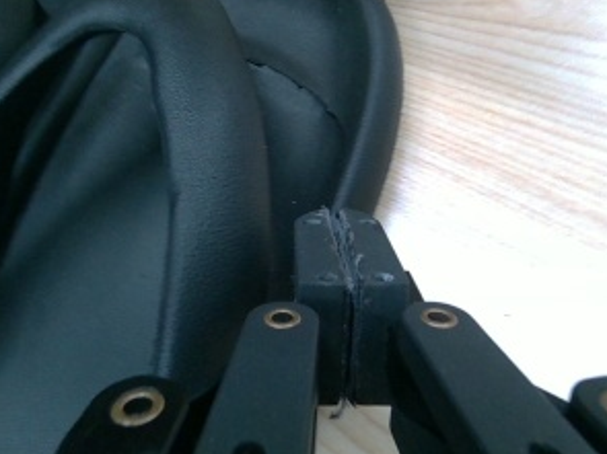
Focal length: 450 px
### Pick the farther one: the spot at pixel (554,56) or the spot at pixel (342,319).
A. the spot at pixel (554,56)
B. the spot at pixel (342,319)
A.

### What distance is there between the spot at pixel (420,187) and the spot at pixel (531,116)?
A. 26.2 cm
B. 14.4 cm
C. 4.3 cm
D. 7.9 cm
C.

### Tell me the distance from the viewpoint to the spot at pixel (531,116).
A. 7.2 cm
B. 1.8 cm
C. 3.6 cm
D. 14.5 cm
D.

### If I'm looking through this camera, how far away is the spot at pixel (527,87)?
A. 121.4 cm
B. 60.3 cm
C. 14.9 cm
D. 29.9 cm
C.

### Estimate how far from the lens the spot at pixel (447,25) is.
A. 16.5 cm
B. 8.6 cm
A.

### Straight-line distance, the spot at pixel (79,325) to the spot at pixel (554,56)?
A. 18.4 cm
B. 12.5 cm
C. 8.5 cm
A.

### Tell me the distance between the camera and the spot at pixel (79,325).
A. 5.1 cm
B. 8.7 cm
C. 14.9 cm
C.

### Along the viewing direction, how far away is the spot at pixel (420,187)?
A. 14.4 cm
B. 29.9 cm
A.

